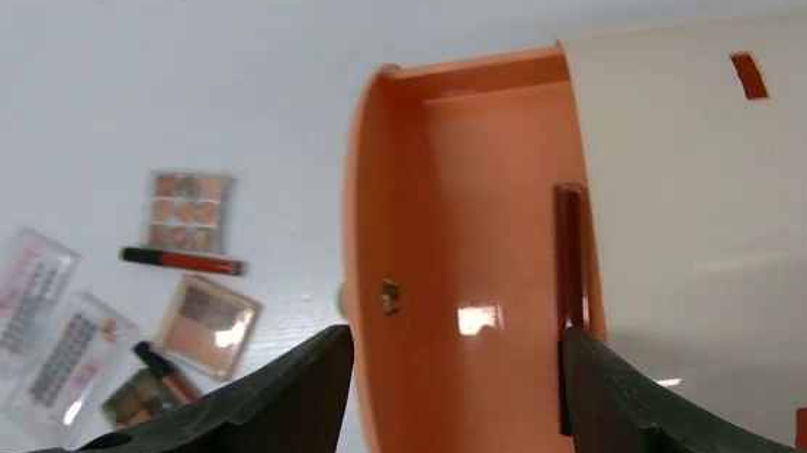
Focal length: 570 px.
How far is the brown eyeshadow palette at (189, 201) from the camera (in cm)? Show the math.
True span ≈ 6.6 cm
Edges: (183, 250), (193, 172)
Span in the image = √((193 − 183)² + (250 − 172)²) = 79 px
Distance from the camera = focal length × true span ÷ span in the image = 570 × 6.6 ÷ 79 = 47.6 cm
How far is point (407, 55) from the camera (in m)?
0.463
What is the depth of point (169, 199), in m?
0.477
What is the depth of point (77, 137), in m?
0.499
